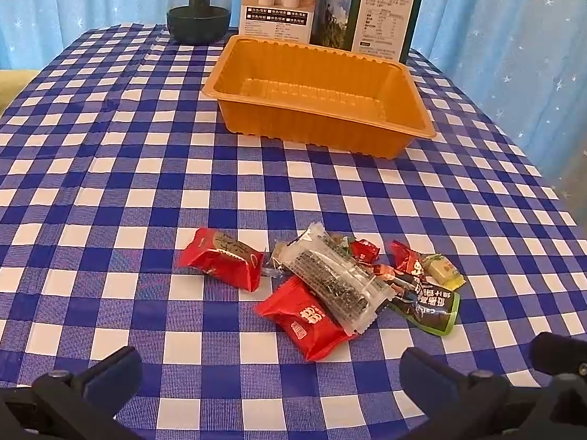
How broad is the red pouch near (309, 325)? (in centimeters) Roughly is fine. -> 3 centimeters
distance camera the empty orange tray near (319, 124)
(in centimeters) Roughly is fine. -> 43 centimeters
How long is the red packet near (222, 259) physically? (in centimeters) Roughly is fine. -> 6 centimeters
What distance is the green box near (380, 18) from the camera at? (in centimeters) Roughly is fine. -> 55 centimeters
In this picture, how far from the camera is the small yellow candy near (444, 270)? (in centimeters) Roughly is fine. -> 34 centimeters
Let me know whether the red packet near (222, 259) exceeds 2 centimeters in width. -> yes
